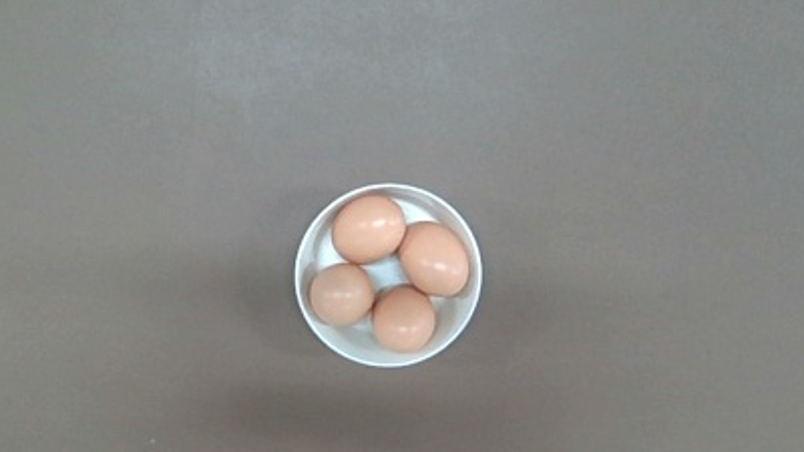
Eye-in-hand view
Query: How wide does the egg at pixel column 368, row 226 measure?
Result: Approx. 46 mm
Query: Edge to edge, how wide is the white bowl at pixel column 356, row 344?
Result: Approx. 119 mm
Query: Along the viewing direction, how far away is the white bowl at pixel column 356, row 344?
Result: Approx. 514 mm
